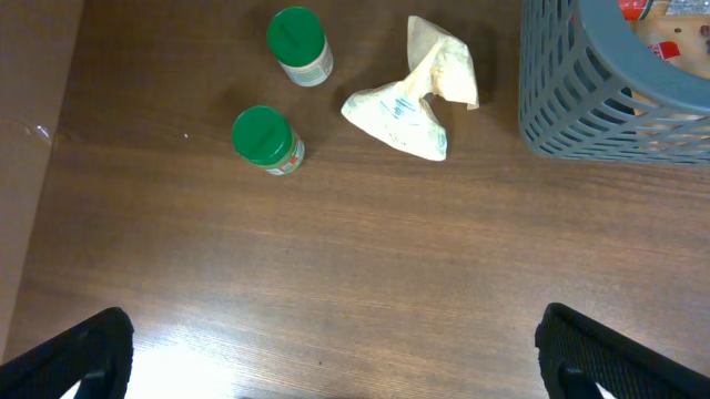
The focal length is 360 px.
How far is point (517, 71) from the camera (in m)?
0.466
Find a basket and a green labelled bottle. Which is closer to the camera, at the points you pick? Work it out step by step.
Basket: at (592, 106), depth ≈ 23.9 cm
Green labelled bottle: at (267, 142), depth ≈ 40.9 cm
Comparison: 23.9 < 40.9
Closer: basket
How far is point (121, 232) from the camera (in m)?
0.511
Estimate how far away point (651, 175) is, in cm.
42.7
